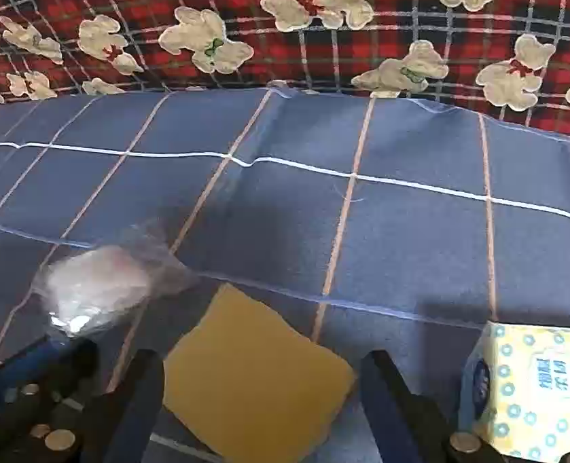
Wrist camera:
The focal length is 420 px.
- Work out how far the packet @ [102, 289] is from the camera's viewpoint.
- roughly 20.3 centimeters
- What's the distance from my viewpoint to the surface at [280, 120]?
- roughly 30.4 centimeters
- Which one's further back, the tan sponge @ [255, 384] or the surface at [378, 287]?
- the surface at [378, 287]
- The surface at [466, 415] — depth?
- roughly 14.2 centimeters
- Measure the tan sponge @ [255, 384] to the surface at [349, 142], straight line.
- roughly 19.1 centimeters
